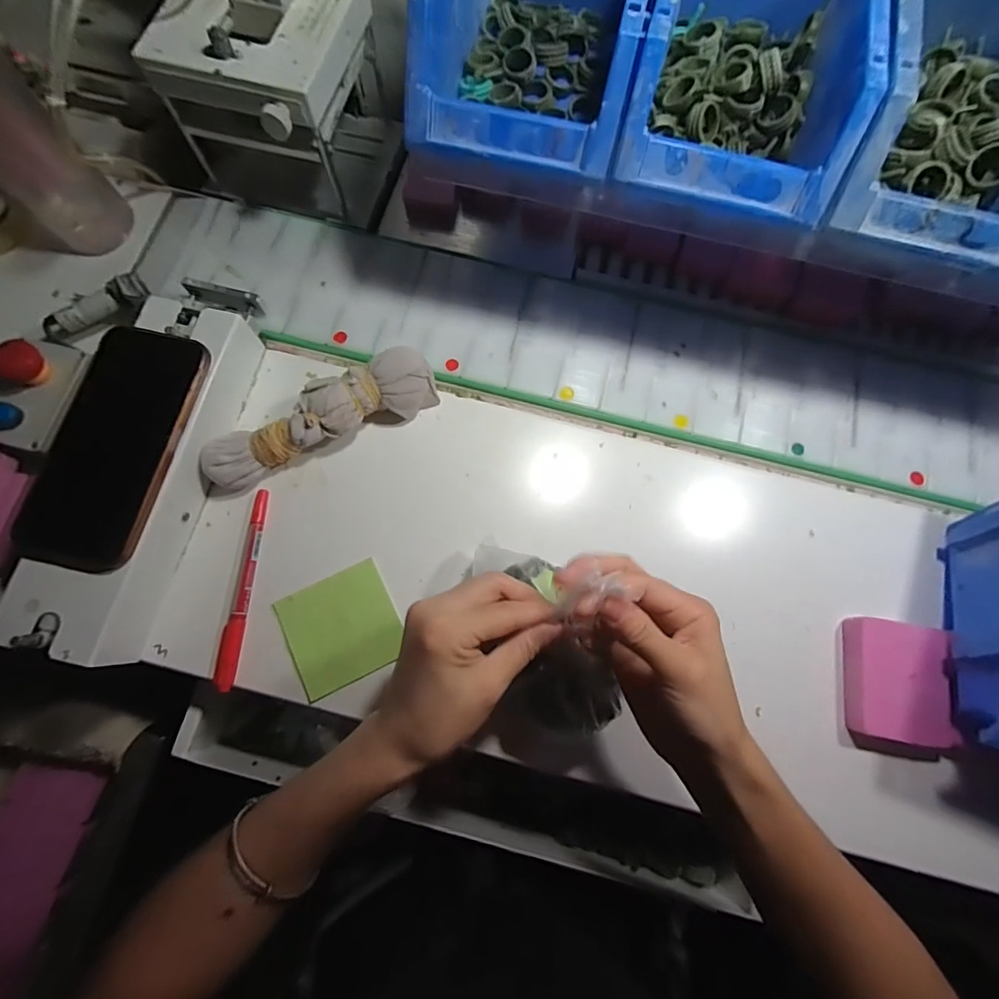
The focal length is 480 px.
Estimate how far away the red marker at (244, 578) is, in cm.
34.7
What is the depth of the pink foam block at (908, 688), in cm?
33.2
